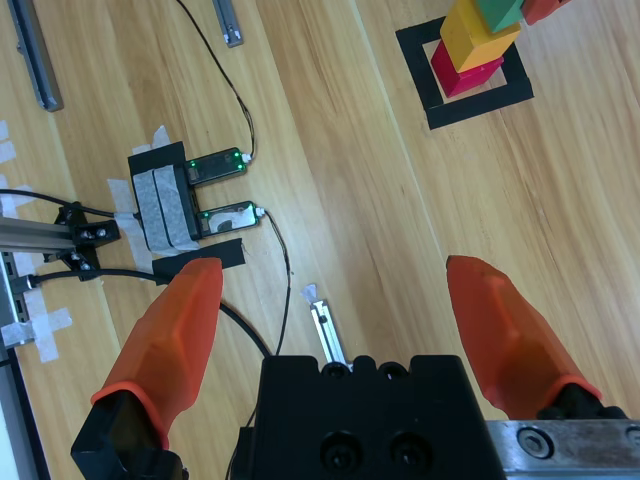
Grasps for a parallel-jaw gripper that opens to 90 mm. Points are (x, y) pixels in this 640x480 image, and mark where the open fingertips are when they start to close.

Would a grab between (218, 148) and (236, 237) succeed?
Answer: Yes

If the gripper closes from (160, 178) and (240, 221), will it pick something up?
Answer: No

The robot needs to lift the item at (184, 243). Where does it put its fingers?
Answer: [[188, 154], [212, 245]]

